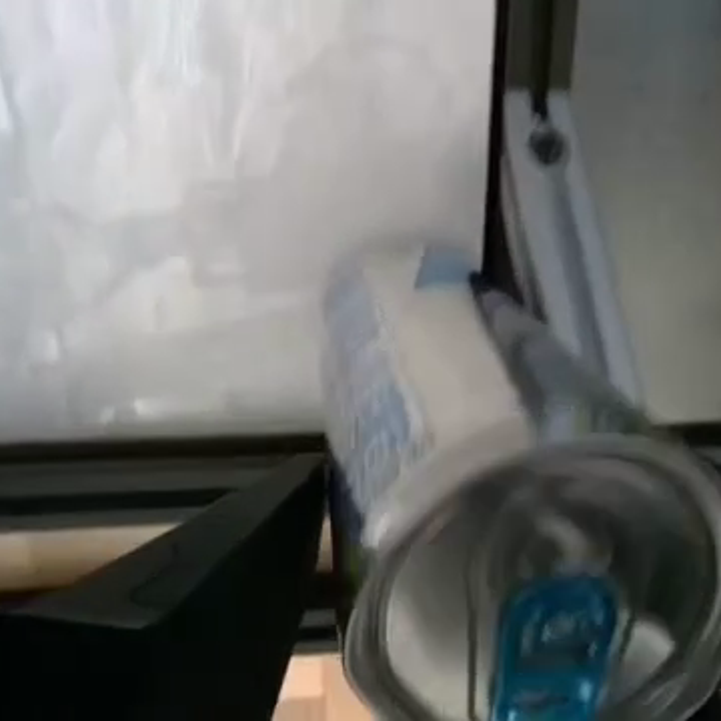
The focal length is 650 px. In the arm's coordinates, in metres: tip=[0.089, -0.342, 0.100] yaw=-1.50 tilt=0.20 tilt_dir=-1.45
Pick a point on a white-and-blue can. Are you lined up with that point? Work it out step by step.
White-and-blue can: at (427, 419)
Going straight down, the gripper lands at: (492, 479)
Gap right in the picture ≈ -0.014 m
Gap up in the picture ≈ 0.019 m
Picture right, in the arm's axes = (cos(yaw), sin(yaw)) = (cos(-1.50), sin(-1.50)) = (0.071, -0.997)
Picture up, in the arm's axes = (-sin(yaw), cos(yaw)) = (0.997, 0.071)
Move = gap right × picture right + gap up × picture up = -0.014 × (0.071, -0.997) + 0.019 × (0.997, 0.071) = (0.018, 0.015) m
Goal = tip + move = (0.089, -0.342) + (0.018, 0.015) = (0.107, -0.327) m
Length of the move = √(0.018² + 0.015²) = 0.023 m
Lined up (within 0.02 m)? 0.023 ≥ 0.02, so no
